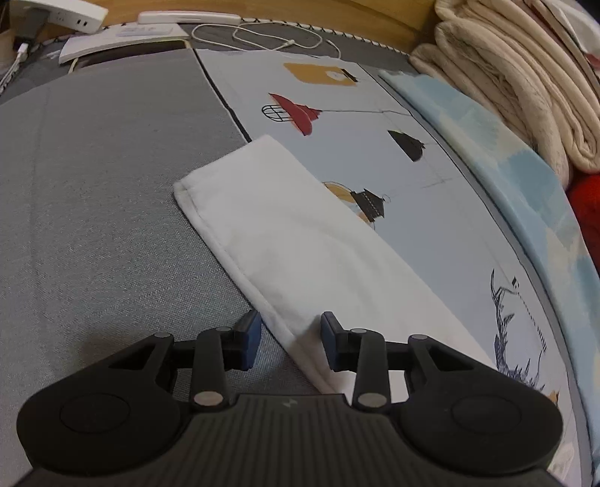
Which of these is closer to the viewer: point (449,274) or point (457,379)?
point (457,379)

Which of these is closer to the viewer: point (479,347) or point (322,376)?
point (322,376)

Which of these is closer to the viewer: point (107,97) or point (178,265)?
point (178,265)

What is the depth value of point (459,274)?
approx. 10.0 inches

